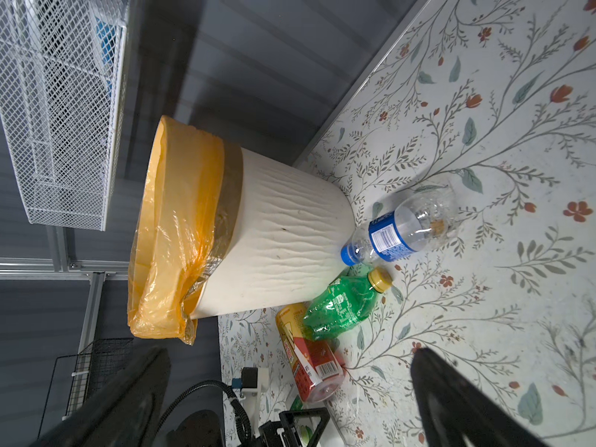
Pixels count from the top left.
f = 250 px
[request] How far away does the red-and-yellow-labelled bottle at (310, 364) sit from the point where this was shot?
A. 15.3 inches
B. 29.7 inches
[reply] A. 15.3 inches
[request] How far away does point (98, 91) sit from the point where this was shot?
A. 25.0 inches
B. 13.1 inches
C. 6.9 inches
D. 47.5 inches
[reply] B. 13.1 inches
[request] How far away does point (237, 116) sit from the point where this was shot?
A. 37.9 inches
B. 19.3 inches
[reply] B. 19.3 inches
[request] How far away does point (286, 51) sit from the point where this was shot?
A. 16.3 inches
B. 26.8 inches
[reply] A. 16.3 inches
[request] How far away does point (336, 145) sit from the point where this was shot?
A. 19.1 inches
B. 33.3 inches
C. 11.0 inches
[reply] A. 19.1 inches
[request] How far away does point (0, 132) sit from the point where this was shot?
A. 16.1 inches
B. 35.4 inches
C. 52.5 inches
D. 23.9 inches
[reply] A. 16.1 inches
